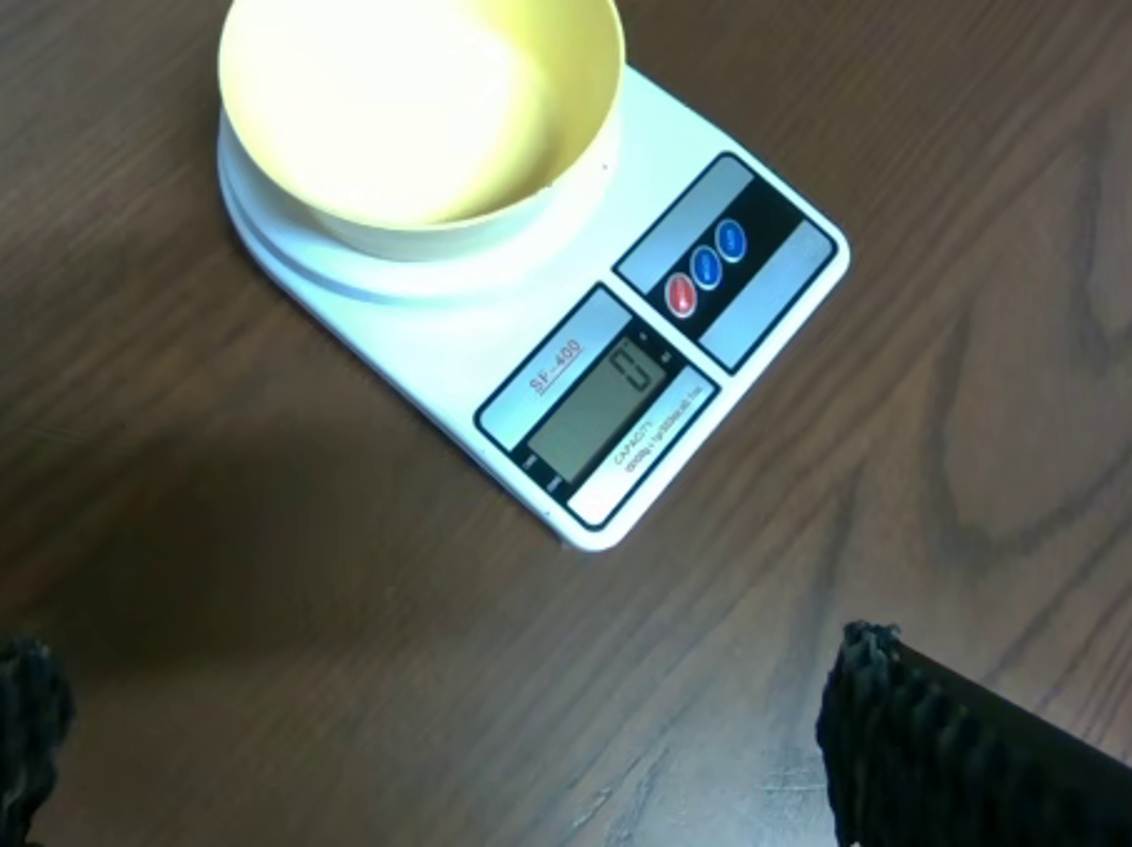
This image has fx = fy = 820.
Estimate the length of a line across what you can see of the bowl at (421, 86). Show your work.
Real size ≈ 11.3 cm
Opposite edges: (223, 103), (615, 103)
Size in the image = 615 - 223 = 392 px
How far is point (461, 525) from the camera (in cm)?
27.4
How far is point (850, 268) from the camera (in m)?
0.30
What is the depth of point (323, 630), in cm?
26.3
